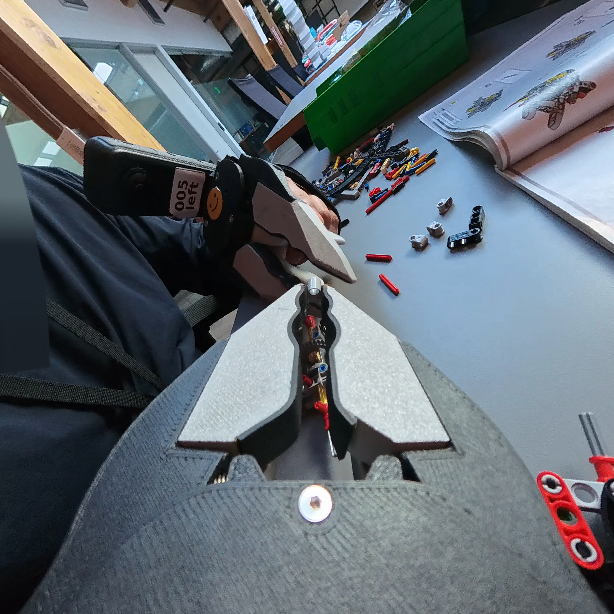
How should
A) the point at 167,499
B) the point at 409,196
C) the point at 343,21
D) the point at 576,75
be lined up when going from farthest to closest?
the point at 343,21 > the point at 409,196 > the point at 576,75 > the point at 167,499

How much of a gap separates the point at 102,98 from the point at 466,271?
1218 mm

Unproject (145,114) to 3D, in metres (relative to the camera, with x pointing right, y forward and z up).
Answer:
(-2.247, 3.994, 2.674)

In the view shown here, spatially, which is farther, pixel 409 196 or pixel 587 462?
pixel 409 196

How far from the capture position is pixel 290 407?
7.2 centimetres

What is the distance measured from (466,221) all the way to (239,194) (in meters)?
0.182

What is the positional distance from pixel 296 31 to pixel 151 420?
4.843 metres

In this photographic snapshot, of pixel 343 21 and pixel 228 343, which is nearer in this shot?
pixel 228 343

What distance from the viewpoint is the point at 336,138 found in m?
0.562

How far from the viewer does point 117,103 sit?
3.172ft

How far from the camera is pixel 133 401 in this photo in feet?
0.951

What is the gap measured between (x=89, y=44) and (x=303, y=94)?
3447 millimetres

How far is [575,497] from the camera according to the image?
0.085 meters

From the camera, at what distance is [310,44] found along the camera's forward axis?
3.507 metres

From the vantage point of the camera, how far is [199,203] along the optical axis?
0.242 meters

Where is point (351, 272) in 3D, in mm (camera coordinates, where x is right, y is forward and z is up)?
(26, 160, 19)

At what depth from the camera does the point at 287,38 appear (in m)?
4.877

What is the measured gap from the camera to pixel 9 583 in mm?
197

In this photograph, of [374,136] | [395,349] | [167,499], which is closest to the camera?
[167,499]

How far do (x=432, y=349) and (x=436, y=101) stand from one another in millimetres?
451

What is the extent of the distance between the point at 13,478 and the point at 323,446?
0.244m

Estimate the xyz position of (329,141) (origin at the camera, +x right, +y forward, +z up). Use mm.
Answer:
(46, 568, 332)

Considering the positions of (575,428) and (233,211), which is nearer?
(575,428)
